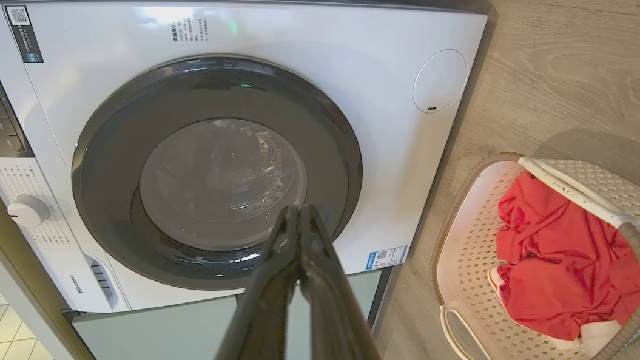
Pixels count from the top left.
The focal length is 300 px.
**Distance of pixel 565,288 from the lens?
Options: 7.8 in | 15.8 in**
15.8 in

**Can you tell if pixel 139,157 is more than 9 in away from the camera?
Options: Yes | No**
Yes

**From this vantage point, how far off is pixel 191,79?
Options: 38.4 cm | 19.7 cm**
38.4 cm

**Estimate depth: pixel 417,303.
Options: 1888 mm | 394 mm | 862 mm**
862 mm

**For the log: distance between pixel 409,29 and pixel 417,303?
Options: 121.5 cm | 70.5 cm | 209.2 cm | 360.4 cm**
70.5 cm

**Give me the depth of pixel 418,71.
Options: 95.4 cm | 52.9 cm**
52.9 cm

